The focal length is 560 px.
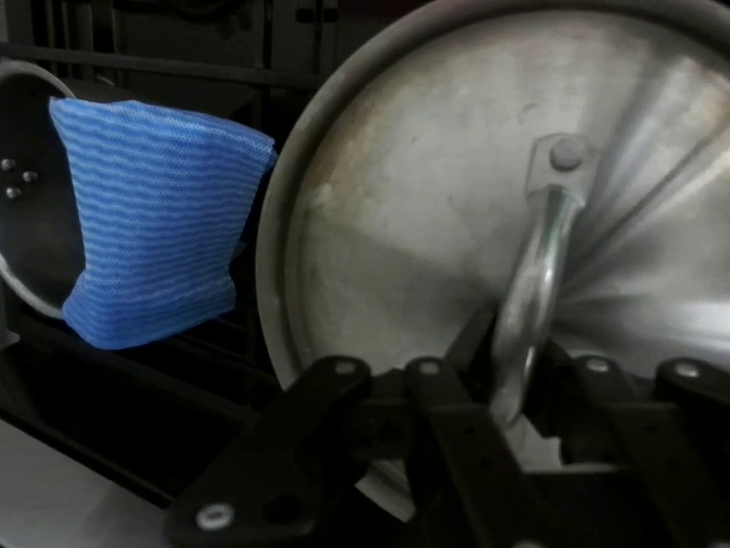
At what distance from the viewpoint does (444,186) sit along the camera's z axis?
0.19 meters

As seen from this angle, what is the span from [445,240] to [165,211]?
0.18 metres

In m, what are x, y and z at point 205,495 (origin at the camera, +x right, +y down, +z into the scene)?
(-0.025, 0.035, 0.089)

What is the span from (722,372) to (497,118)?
0.10 metres

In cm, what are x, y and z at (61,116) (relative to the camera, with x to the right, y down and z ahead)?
(-15.6, -8.1, 29.8)

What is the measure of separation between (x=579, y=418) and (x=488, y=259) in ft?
0.24

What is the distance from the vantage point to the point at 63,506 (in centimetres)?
36.0

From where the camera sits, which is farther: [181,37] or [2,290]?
[2,290]

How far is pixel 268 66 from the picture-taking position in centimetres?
35.7

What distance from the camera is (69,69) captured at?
1.491 ft

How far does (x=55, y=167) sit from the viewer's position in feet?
1.38

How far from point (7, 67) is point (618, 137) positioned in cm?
34.9

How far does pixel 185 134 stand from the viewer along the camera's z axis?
11.48 inches

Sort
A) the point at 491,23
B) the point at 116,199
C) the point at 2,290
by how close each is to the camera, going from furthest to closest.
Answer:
the point at 2,290
the point at 116,199
the point at 491,23

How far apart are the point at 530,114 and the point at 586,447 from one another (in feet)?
0.35

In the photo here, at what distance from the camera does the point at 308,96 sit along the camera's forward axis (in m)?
0.35

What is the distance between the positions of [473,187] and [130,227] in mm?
206

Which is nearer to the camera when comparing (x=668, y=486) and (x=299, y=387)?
(x=668, y=486)

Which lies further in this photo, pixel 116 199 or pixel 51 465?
pixel 51 465

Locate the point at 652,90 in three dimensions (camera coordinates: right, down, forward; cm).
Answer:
(8.5, -5.4, 16.1)

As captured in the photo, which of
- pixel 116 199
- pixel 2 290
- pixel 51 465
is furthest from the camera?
pixel 2 290

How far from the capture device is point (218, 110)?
38.4 cm

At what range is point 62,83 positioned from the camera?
13.23 inches
